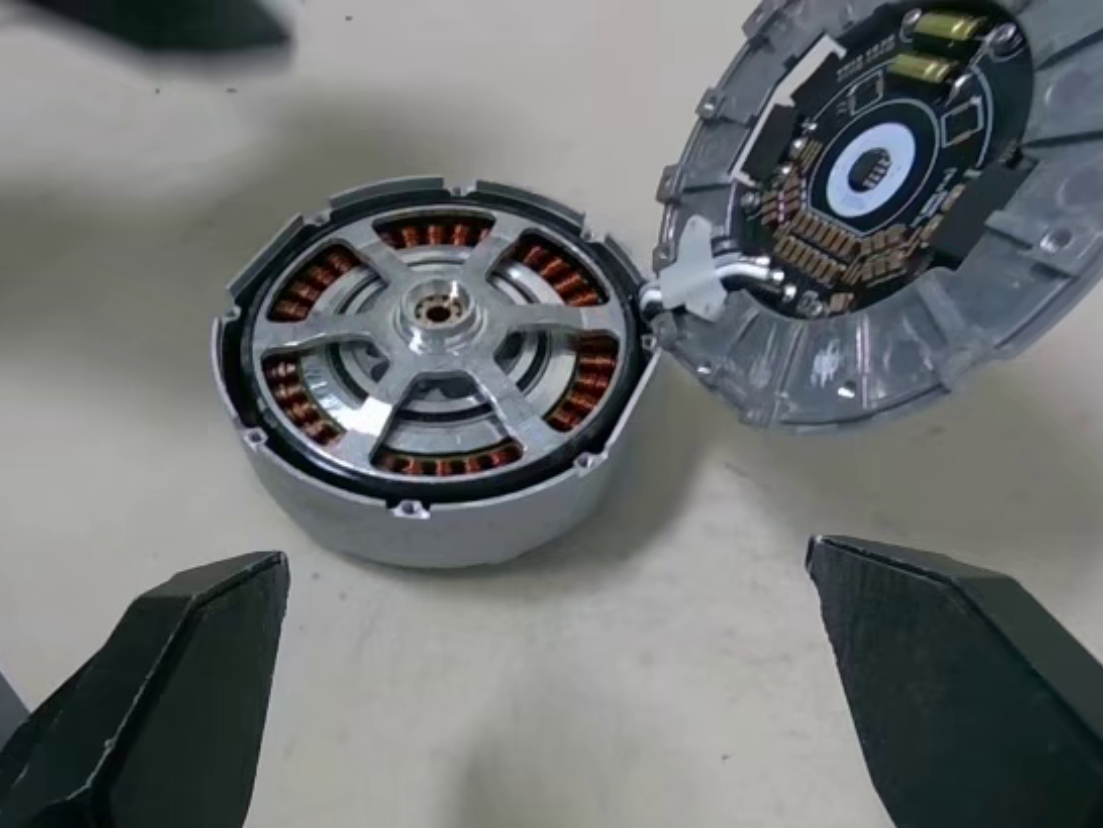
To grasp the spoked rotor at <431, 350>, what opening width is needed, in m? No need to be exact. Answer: 0.09 meters
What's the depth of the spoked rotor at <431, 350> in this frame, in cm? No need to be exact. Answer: 16 centimeters
